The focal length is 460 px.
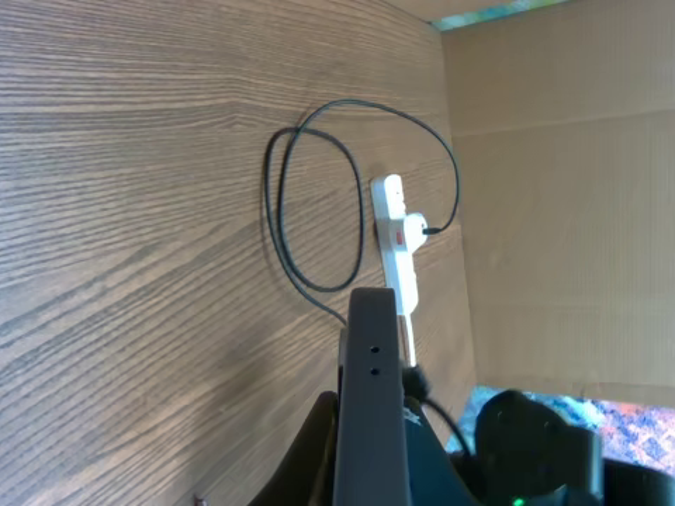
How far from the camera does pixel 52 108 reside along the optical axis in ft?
0.955

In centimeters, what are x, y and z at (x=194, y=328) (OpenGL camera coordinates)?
(-11.3, -6.0, -37.6)

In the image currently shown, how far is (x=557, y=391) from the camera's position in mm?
978

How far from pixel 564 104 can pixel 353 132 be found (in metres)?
0.486

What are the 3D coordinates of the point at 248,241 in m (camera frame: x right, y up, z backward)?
(-0.081, 0.011, -0.432)

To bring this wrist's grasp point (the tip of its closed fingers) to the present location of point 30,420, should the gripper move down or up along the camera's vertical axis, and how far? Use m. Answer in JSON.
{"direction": "down", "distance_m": 0.063}

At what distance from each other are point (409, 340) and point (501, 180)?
0.426m

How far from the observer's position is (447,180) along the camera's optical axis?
0.932 m

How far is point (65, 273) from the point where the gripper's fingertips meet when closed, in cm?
26.6

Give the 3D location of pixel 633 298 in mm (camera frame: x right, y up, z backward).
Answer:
(586, -90, -853)

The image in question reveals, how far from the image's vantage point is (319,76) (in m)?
0.538

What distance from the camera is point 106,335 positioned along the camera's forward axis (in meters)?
0.315

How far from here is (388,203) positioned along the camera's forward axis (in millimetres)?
635

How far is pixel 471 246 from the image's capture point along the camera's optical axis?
1.002 metres

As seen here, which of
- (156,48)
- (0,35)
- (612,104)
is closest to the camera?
(0,35)

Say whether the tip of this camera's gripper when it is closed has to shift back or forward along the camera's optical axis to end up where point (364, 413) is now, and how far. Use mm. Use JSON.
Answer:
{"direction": "back", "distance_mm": 18}

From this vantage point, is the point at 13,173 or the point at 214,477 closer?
the point at 13,173

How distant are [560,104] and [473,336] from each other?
53.8 centimetres

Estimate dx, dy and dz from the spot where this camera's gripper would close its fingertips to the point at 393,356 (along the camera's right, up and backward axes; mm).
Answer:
(4, 14, 8)

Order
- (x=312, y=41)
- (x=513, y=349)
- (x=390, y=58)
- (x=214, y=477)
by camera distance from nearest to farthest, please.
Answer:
1. (x=214, y=477)
2. (x=312, y=41)
3. (x=390, y=58)
4. (x=513, y=349)

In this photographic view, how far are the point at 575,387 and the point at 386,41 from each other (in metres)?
0.807

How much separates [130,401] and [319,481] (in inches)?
12.15

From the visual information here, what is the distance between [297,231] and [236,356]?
148 mm

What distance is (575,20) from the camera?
2.587 feet

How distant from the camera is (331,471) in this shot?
0.071m

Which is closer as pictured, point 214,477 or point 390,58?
point 214,477
